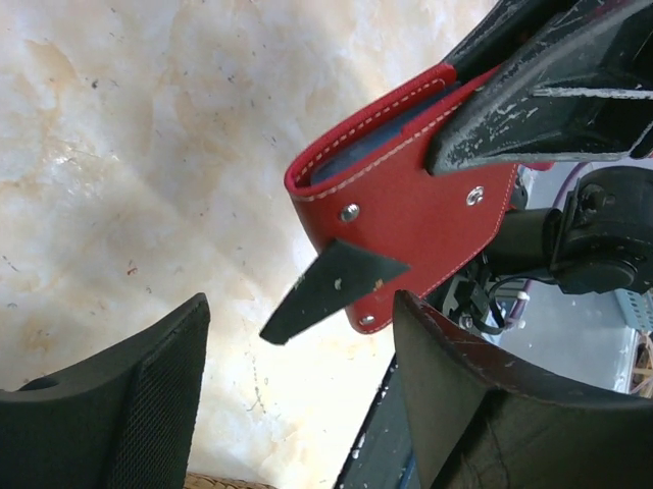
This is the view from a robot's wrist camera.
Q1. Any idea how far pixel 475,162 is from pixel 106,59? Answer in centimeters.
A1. 16.6

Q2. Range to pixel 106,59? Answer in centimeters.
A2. 19.3

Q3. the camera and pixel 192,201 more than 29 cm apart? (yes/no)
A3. No.

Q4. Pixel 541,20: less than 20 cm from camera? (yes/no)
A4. Yes.

